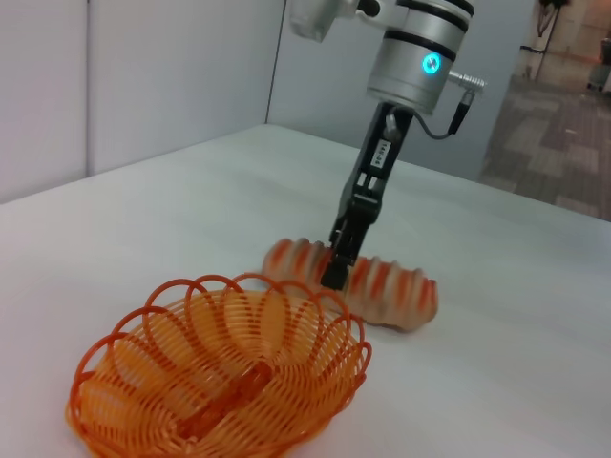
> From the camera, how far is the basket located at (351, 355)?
35.6 cm
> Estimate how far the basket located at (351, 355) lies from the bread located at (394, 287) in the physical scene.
9.4 cm
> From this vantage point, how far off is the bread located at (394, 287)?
43.4 cm
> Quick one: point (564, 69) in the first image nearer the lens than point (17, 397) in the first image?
No
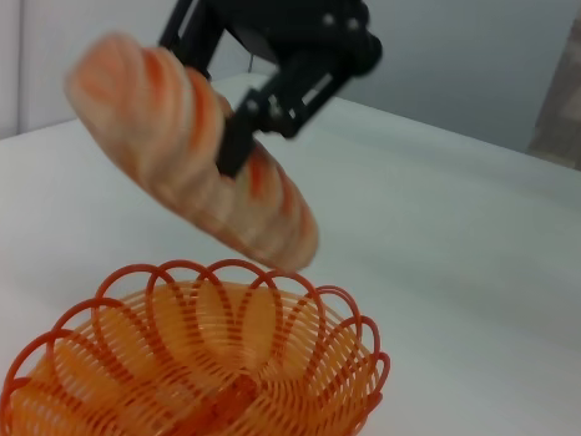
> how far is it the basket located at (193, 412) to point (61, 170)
28.8 cm
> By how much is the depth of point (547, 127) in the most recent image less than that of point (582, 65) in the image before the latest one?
187.9 cm
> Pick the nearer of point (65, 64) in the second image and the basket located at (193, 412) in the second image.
The basket located at (193, 412) in the second image
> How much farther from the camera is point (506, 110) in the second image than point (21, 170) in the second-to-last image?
39.7 cm
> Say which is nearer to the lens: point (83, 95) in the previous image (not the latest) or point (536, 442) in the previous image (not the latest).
Point (536, 442) in the previous image (not the latest)
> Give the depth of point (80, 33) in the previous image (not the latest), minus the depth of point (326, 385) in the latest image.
17.4 cm
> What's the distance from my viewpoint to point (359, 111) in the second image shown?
87.1 cm
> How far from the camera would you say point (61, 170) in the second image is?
56.4 cm
